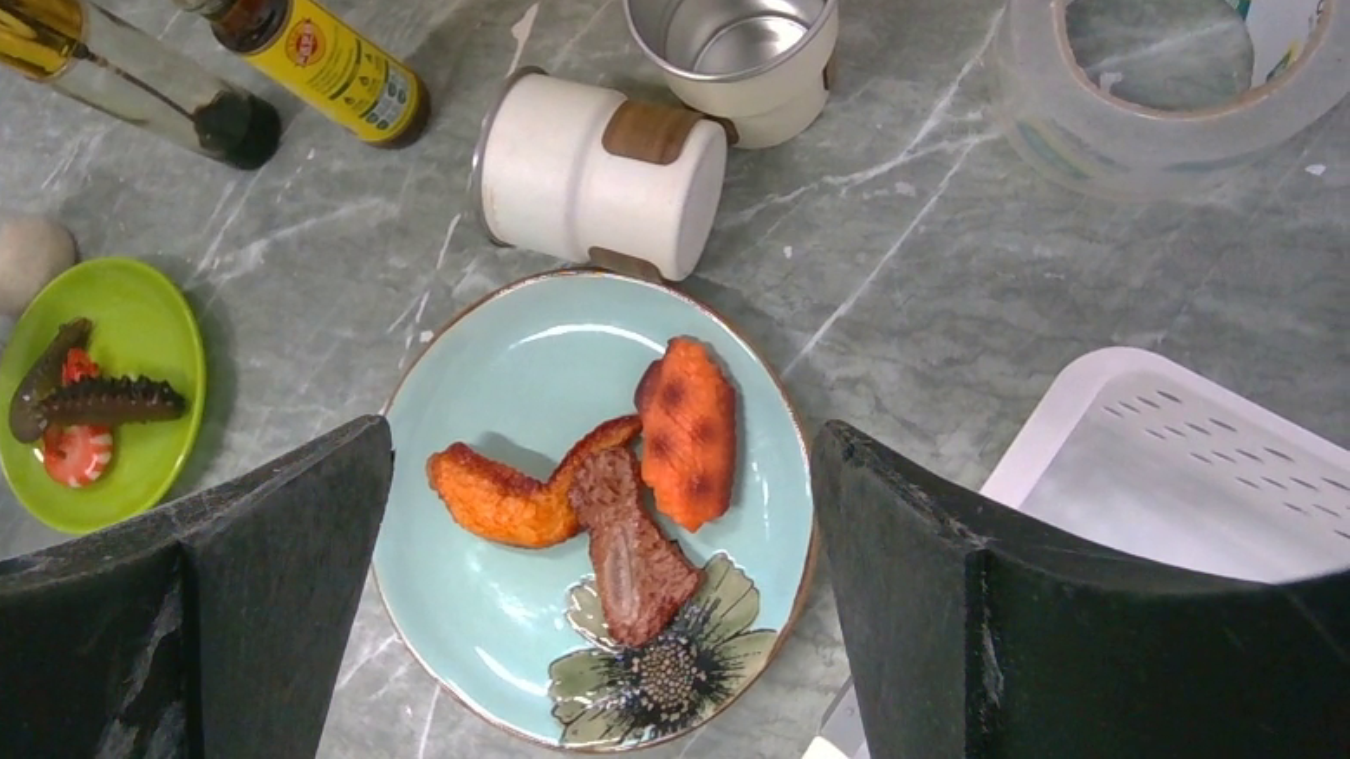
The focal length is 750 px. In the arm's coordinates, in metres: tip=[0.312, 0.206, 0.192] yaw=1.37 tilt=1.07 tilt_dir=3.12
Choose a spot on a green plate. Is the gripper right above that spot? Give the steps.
Green plate: pixel (142, 311)
Spot straight below the gripper: (745, 451)
Offset right in the picture ≈ -0.335 m
Offset up in the picture ≈ 0.079 m
Picture right, in the arm's axes = (cos(yaw), sin(yaw)) = (cos(1.37), sin(1.37)) = (0.199, 0.980)
Picture up, in the arm's axes = (-sin(yaw), cos(yaw)) = (-0.980, 0.199)
Move = offset right · picture right + offset up · picture up = -0.335 · (0.199, 0.980) + 0.079 · (-0.980, 0.199) = (-0.144, -0.313) m
New position = tip + move = (0.312, 0.206) + (-0.144, -0.313) = (0.168, -0.107) m
Distance to move = √((-0.144)² + (-0.313)²) = 0.345 m
Lined up (within 0.02 m)? 0.345 ≥ 0.02, so no
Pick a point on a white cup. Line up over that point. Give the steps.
White cup: pixel (600, 170)
Spot straight below the gripper: (745, 451)
Offset right in the picture ≈ -0.041 m
Offset up in the picture ≈ 0.103 m
Picture right, in the arm's axes = (cos(yaw), sin(yaw)) = (cos(1.37), sin(1.37)) = (0.199, 0.980)
Picture up, in the arm's axes = (-sin(yaw), cos(yaw)) = (-0.980, 0.199)
Move = offset right · picture right + offset up · picture up = -0.041 · (0.199, 0.980) + 0.103 · (-0.980, 0.199) = (-0.109, -0.020) m
New position = tip + move = (0.312, 0.206) + (-0.109, -0.020) = (0.203, 0.186) m
Distance to move = √((-0.109)² + (-0.020)²) = 0.111 m
Lined up before moving (within 0.02 m)? 0.111 ≥ 0.02, so no
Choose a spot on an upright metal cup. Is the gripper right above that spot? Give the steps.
Upright metal cup: pixel (733, 6)
Spot straight below the gripper: (745, 451)
Offset right in the picture ≈ 0.004 m
Offset up in the picture ≈ 0.188 m
Picture right, in the arm's axes = (cos(yaw), sin(yaw)) = (cos(1.37), sin(1.37)) = (0.199, 0.980)
Picture up, in the arm's axes = (-sin(yaw), cos(yaw)) = (-0.980, 0.199)
Move = offset right · picture right + offset up · picture up = 0.004 · (0.199, 0.980) + 0.188 · (-0.980, 0.199) = (-0.183, 0.041) m
New position = tip + move = (0.312, 0.206) + (-0.183, 0.041) = (0.129, 0.247) m
Distance to move = √((-0.183)² + 0.041²) = 0.188 m
Lined up (within 0.02 m)? 0.188 ≥ 0.02, so no
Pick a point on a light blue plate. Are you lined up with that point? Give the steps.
Light blue plate: pixel (524, 378)
Spot straight below the gripper: (745, 451)
Offset right in the picture ≈ -0.100 m
Offset up in the picture ≈ 0.033 m
Picture right, in the arm's axes = (cos(yaw), sin(yaw)) = (cos(1.37), sin(1.37)) = (0.199, 0.980)
Picture up, in the arm's axes = (-sin(yaw), cos(yaw)) = (-0.980, 0.199)
Move = offset right · picture right + offset up · picture up = -0.100 · (0.199, 0.980) + 0.033 · (-0.980, 0.199) = (-0.052, -0.091) m
New position = tip + move = (0.312, 0.206) + (-0.052, -0.091) = (0.260, 0.115) m
Distance to move = √((-0.052)² + (-0.091)²) = 0.105 m
Lined up (within 0.02 m)? 0.105 ≥ 0.02, so no
